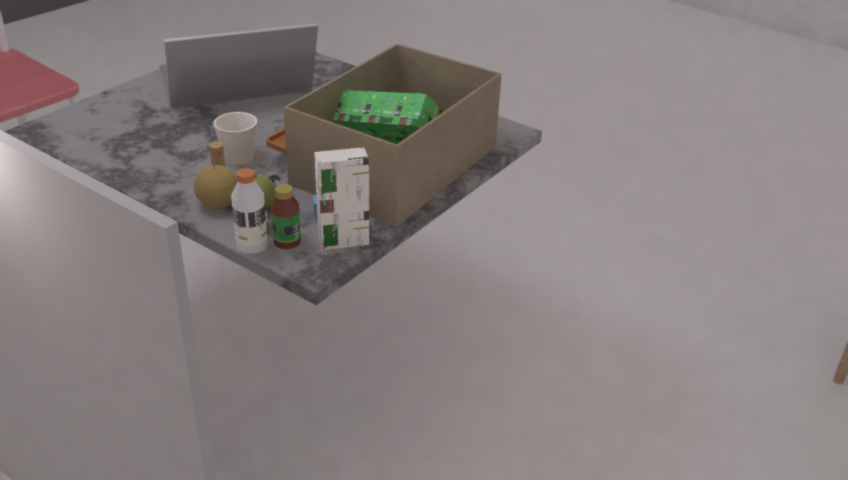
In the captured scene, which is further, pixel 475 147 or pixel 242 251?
pixel 475 147

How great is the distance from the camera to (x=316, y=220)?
1.717 m

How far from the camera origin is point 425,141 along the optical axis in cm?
169.1

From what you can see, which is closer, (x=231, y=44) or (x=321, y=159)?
(x=321, y=159)

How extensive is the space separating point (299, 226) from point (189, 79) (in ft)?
1.915

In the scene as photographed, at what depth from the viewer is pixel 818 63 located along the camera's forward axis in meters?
4.199

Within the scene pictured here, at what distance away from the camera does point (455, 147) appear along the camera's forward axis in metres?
1.807

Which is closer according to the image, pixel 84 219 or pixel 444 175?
pixel 84 219

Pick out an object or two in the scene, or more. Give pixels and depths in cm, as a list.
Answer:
- box [342, 198]: 158.5 cm

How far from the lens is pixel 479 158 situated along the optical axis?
1.922 metres

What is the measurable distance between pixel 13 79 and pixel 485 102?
64.98 inches

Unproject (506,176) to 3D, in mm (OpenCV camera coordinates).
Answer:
(296, -228, 3281)

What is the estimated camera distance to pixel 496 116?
192.4 cm

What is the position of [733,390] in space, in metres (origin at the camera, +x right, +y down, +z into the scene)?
(0.814, 0.396, 2.409)

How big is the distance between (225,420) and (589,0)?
3329mm

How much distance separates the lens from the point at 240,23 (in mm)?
4385

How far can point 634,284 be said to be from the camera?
2776 mm

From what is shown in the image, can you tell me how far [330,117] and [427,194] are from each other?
26.7 centimetres
